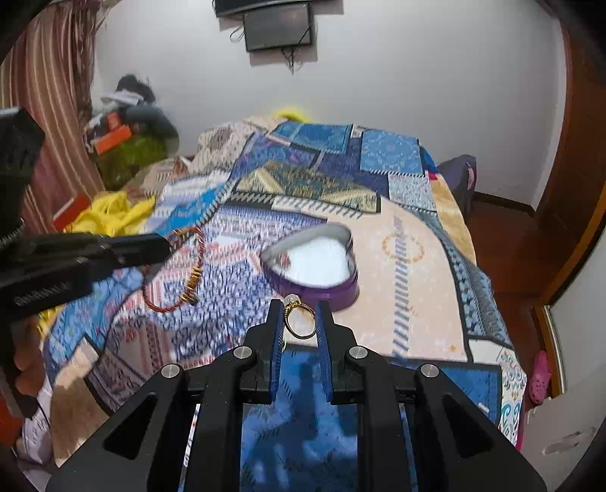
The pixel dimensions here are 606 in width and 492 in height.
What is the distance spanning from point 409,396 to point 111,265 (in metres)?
0.15

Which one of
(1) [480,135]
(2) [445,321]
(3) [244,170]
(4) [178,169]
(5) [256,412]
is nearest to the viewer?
(5) [256,412]

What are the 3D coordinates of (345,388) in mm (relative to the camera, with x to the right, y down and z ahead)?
(16, 45, 65)

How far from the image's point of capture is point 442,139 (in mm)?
1167

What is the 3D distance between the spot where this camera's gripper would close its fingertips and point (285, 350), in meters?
0.07

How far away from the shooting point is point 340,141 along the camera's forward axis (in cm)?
71.8

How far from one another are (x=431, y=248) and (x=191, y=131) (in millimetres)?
1792

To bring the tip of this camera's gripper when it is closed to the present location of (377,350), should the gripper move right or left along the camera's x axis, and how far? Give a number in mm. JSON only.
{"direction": "right", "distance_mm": 63}

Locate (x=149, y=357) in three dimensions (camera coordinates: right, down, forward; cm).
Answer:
(-13.3, 9.7, 16.7)

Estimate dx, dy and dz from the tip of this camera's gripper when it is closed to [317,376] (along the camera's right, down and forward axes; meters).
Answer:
(0.015, 0.057, 0.027)

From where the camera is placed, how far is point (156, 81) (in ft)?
3.88

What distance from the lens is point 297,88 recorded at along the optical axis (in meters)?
1.18

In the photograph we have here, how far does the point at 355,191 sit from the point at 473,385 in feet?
1.06

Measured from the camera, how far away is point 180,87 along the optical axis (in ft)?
4.02

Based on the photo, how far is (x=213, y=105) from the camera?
51.91 inches

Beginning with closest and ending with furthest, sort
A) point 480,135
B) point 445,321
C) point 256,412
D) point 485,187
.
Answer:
point 256,412
point 445,321
point 480,135
point 485,187

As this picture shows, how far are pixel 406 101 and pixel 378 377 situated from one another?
151.8 centimetres

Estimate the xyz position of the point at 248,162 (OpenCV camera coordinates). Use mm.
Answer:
(-110, -206, 516)

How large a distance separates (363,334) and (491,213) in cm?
182.1

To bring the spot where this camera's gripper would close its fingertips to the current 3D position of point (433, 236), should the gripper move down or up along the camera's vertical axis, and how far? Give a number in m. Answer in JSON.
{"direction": "up", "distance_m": 0.056}

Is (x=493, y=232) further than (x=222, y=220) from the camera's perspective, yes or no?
Yes

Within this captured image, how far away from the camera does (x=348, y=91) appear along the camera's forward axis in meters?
1.13

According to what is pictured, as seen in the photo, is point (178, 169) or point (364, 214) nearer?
point (364, 214)

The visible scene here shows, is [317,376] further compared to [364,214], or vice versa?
[364,214]

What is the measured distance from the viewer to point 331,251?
0.25 m

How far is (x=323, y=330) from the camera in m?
0.10
